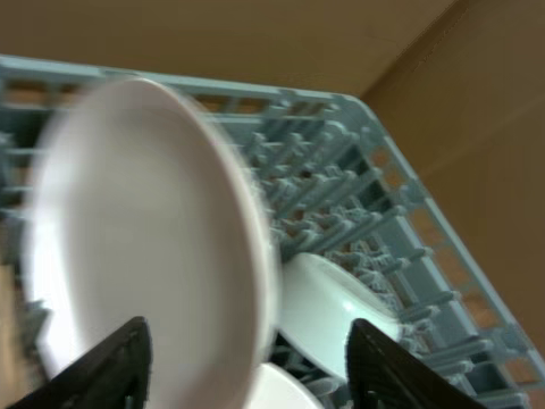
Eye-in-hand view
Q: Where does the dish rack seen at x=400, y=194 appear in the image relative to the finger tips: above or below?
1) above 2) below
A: 1
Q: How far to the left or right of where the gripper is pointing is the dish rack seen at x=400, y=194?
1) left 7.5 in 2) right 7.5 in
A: 2
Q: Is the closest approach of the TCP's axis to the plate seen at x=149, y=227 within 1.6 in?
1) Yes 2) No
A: 2
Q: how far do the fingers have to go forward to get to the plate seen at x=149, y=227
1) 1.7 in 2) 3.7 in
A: 2
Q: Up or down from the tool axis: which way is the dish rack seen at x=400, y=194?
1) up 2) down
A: 2
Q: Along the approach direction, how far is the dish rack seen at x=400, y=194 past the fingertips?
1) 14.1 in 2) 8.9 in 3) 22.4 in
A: 1
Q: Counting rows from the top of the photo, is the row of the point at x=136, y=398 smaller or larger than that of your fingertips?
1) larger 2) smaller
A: 1
